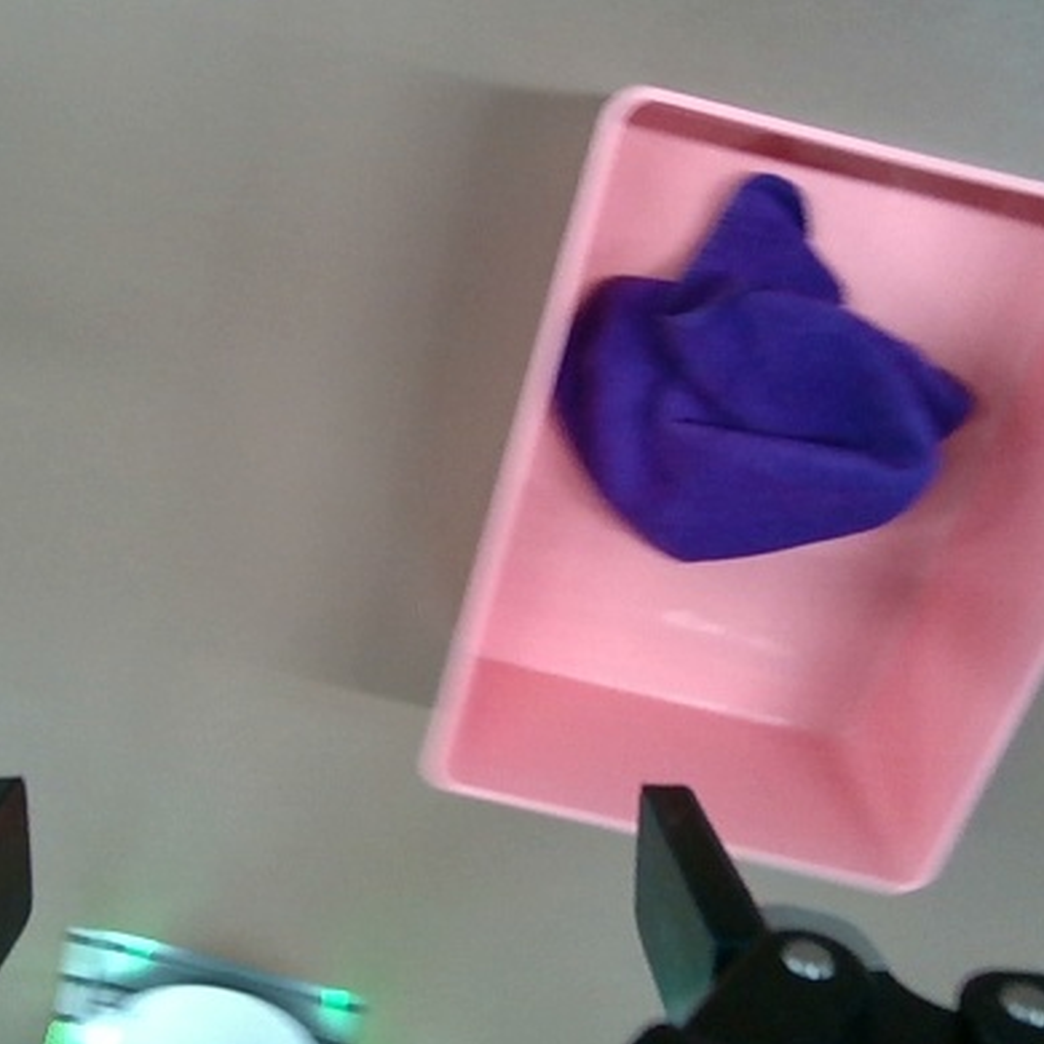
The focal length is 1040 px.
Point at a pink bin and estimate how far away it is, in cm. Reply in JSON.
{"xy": [839, 691], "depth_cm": 55.9}
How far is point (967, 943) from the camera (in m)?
0.615
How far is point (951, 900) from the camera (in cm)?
60.5
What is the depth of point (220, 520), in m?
0.556
